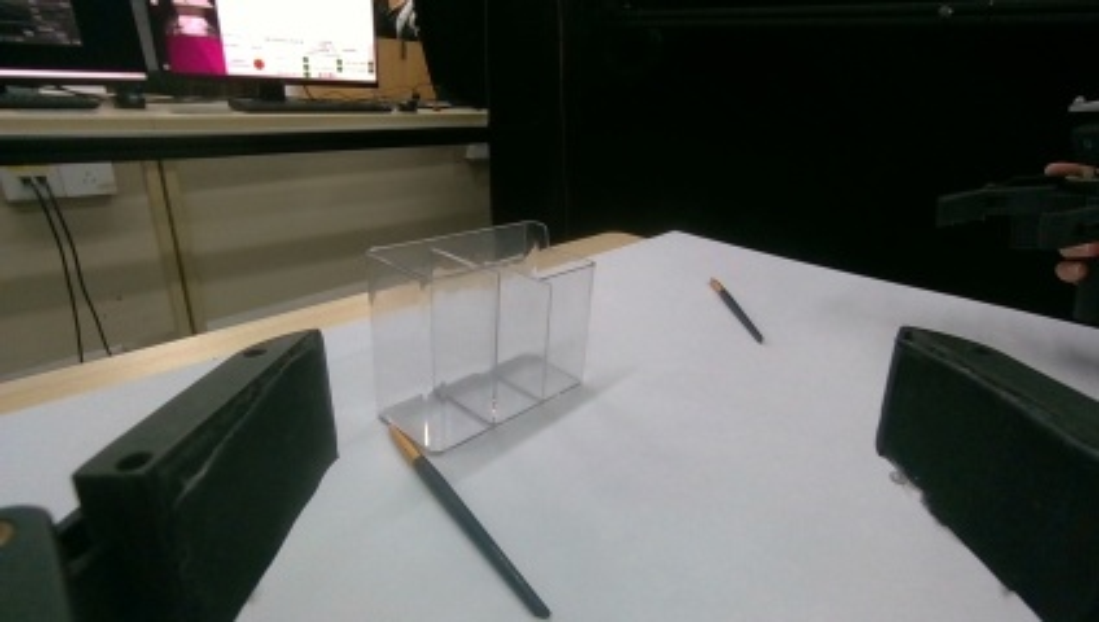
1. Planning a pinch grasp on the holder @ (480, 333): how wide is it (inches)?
Best guess: 5.2 inches.
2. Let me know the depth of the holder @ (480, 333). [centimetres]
Depth: 29.6 centimetres.
